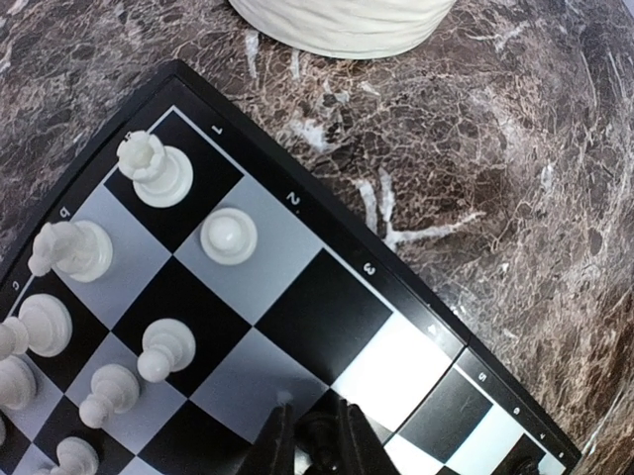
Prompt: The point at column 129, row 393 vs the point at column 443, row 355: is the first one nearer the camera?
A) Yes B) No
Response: A

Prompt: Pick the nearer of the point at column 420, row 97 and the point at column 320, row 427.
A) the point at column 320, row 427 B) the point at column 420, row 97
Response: A

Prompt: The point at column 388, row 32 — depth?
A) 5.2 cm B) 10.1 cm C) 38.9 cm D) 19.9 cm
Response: B

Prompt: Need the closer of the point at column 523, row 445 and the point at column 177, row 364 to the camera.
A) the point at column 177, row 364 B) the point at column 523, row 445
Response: A

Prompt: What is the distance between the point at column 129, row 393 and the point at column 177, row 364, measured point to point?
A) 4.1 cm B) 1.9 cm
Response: B

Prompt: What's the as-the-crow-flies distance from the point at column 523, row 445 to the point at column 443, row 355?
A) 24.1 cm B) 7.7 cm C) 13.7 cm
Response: B

